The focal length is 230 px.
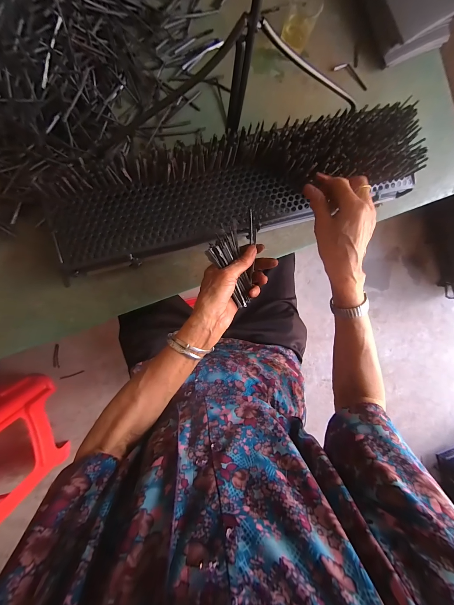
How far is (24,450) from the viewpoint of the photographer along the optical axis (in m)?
1.03

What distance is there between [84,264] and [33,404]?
34.20 inches

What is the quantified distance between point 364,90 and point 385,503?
69.0 cm

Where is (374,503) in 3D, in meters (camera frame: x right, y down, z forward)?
(0.138, 0.187, 0.220)

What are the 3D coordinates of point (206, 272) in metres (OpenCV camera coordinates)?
(-0.030, -0.046, 0.345)

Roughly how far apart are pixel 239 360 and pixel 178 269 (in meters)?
0.21

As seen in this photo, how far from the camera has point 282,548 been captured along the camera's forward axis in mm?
176

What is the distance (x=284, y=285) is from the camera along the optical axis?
2.035ft

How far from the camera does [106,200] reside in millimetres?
349

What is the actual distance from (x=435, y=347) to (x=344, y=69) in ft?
4.54

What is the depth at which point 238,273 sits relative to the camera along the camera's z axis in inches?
12.68

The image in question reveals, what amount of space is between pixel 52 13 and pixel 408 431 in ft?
6.18

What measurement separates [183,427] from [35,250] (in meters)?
0.40

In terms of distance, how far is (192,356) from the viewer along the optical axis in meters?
0.31

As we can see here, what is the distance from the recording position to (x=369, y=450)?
263mm

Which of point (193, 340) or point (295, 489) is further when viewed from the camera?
point (193, 340)

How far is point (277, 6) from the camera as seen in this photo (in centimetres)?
43.5

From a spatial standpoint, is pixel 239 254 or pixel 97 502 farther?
pixel 239 254

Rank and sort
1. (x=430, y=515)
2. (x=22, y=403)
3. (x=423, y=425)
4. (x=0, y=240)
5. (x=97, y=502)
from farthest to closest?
1. (x=423, y=425)
2. (x=22, y=403)
3. (x=0, y=240)
4. (x=97, y=502)
5. (x=430, y=515)

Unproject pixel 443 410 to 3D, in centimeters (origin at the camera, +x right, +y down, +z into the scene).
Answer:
(117.5, 57.9, 126.5)

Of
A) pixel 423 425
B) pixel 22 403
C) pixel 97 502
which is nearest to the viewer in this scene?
pixel 97 502

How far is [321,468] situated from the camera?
0.27 meters

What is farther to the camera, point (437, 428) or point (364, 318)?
point (437, 428)
